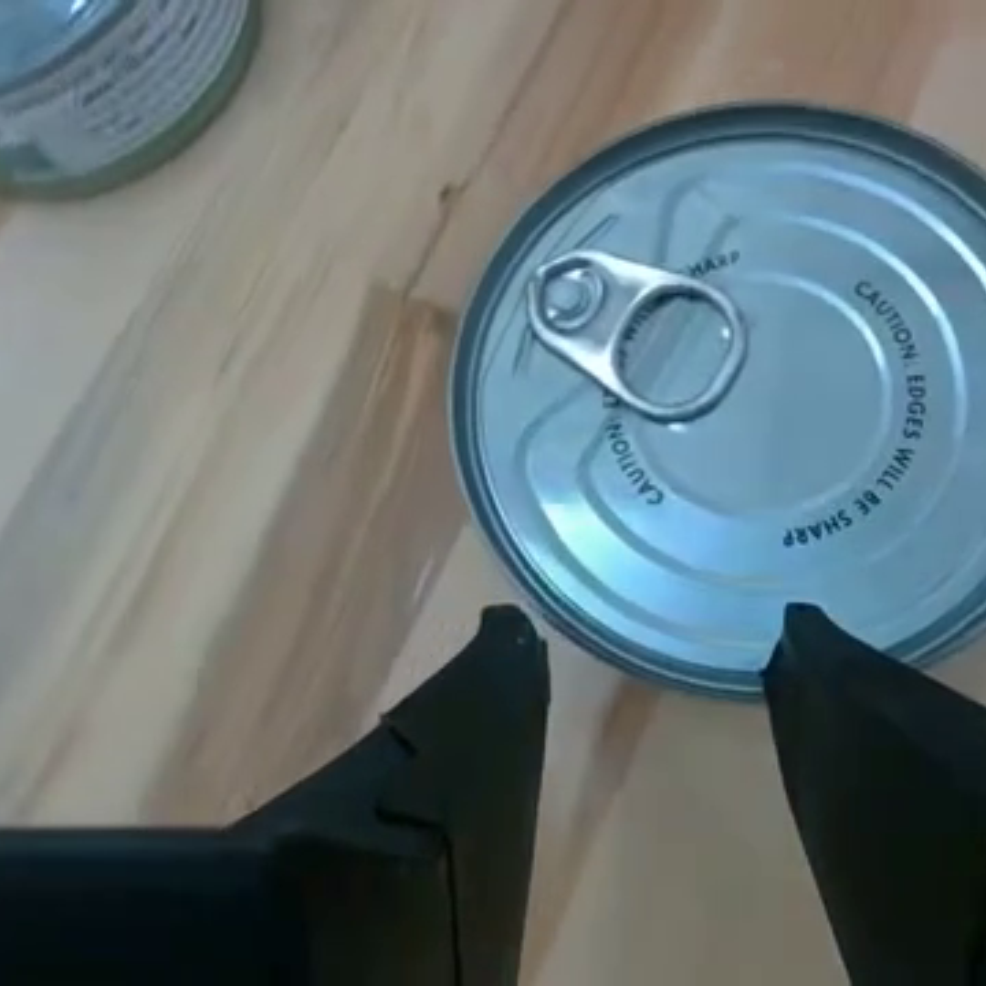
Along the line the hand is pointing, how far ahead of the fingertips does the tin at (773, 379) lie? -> Roughly 2.8 centimeters.
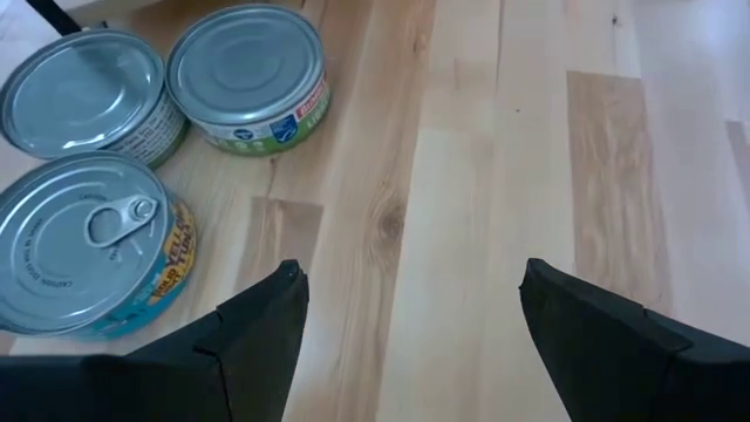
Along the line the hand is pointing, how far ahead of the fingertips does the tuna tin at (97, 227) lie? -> Roughly 5.5 centimeters.
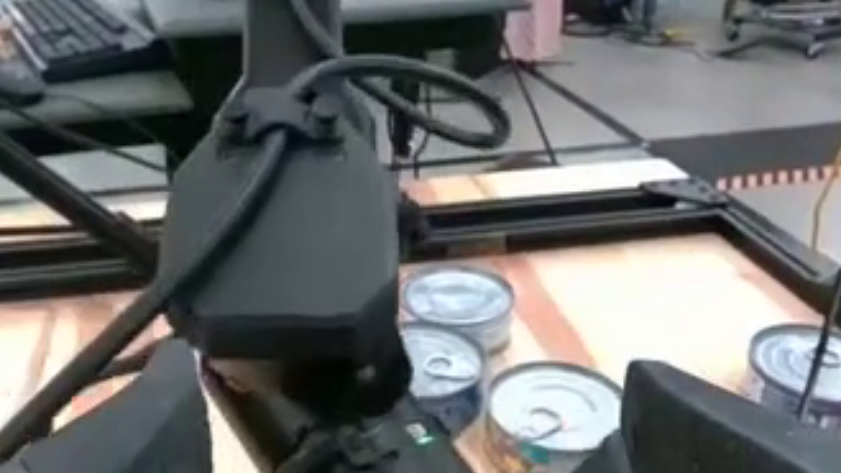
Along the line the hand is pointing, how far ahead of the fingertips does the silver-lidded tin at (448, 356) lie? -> Roughly 38.6 centimeters.
